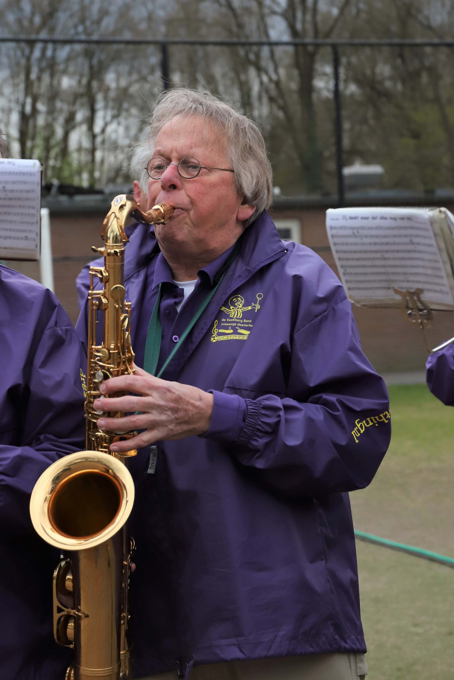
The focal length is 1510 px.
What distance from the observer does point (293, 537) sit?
3.57 metres

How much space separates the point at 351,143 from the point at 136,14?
13.3 feet

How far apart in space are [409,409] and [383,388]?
44.5 feet

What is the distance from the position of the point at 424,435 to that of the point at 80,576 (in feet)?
37.0

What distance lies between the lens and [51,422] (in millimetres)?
3689

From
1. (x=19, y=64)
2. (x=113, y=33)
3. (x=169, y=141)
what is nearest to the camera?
(x=169, y=141)

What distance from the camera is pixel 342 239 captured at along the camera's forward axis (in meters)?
4.80

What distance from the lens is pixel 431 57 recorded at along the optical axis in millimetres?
22891

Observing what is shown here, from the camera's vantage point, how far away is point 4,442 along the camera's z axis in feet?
11.9

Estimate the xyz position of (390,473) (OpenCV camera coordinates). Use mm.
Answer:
(1336, 1087, 12305)

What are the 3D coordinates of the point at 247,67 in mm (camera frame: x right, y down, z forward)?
(284, -3783, 20937)

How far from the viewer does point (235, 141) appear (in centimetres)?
411

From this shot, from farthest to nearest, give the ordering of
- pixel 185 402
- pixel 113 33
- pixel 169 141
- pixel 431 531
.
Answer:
1. pixel 113 33
2. pixel 431 531
3. pixel 169 141
4. pixel 185 402

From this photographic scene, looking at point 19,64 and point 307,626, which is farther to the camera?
point 19,64

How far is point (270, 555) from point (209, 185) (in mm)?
1052

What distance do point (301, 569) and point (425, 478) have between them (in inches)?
335

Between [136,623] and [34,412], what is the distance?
26.0 inches

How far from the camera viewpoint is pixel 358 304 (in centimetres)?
511

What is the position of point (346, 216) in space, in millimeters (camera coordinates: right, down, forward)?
(372, -387, 4715)

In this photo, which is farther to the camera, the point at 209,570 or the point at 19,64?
the point at 19,64

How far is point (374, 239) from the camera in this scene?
4.69 meters

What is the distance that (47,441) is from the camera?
365 cm

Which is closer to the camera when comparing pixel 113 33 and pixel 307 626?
pixel 307 626
